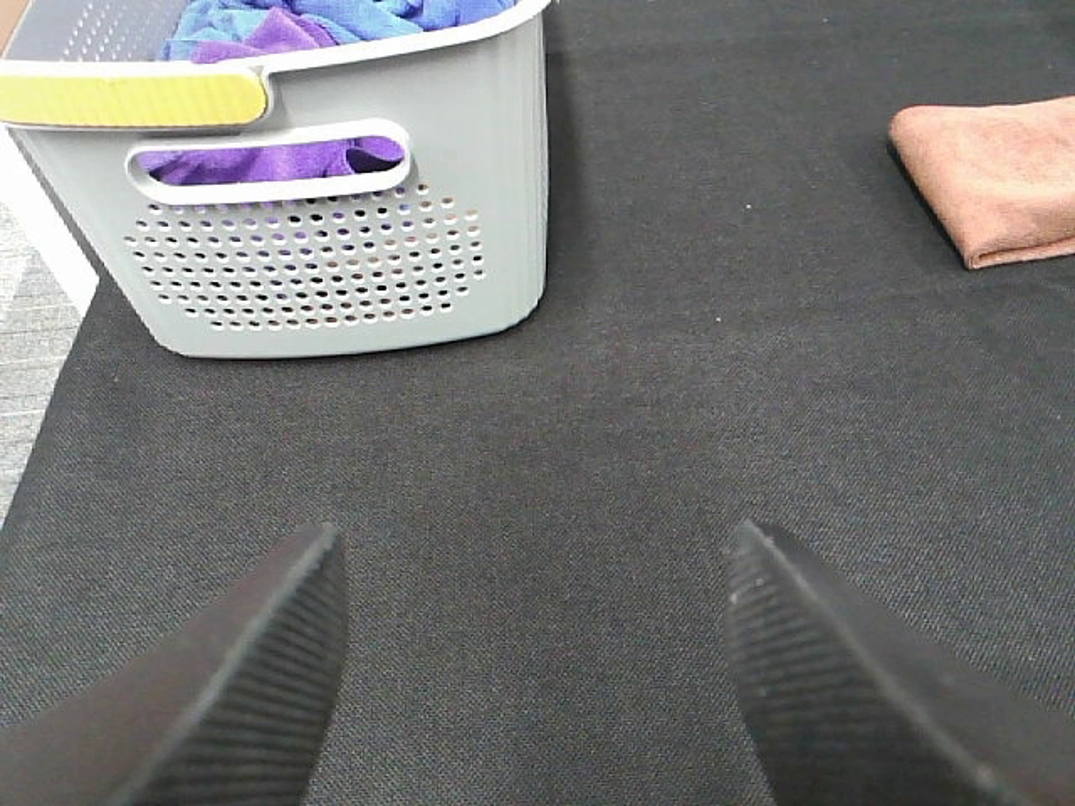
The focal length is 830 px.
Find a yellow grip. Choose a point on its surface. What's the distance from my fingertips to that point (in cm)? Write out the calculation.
Where the fingertips would meet: at (534, 583), depth ≈ 12.1 cm
Yellow grip: at (94, 96), depth ≈ 33.0 cm
Ahead = object depth − fingertip depth = 33.0 − 12.1 = 20.9 cm
Right of the fingertips ≈ -17.3 cm
Down from the fingertips ≈ -13.8 cm
Total distance = √(ahead² + right² + down²) = √(20.9² + (-17.3)² + (-13.8)²) = 30.4 cm
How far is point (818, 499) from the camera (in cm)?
40.4
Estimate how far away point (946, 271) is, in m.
0.50
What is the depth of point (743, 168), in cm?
57.3
